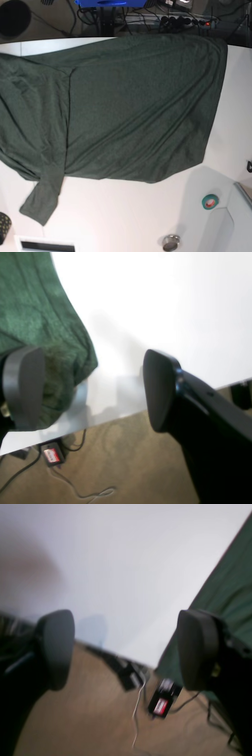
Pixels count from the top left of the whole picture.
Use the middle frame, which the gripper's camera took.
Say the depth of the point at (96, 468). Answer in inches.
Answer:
approximately 39.5 in
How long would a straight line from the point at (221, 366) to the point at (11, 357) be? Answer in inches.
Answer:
approximately 7.9 in
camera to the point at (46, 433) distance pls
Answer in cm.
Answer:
approximately 19.9 cm
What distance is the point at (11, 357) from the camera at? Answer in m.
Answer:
approximately 0.073 m
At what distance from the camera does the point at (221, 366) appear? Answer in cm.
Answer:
approximately 21.6 cm
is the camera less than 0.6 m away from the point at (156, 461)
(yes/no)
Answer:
no
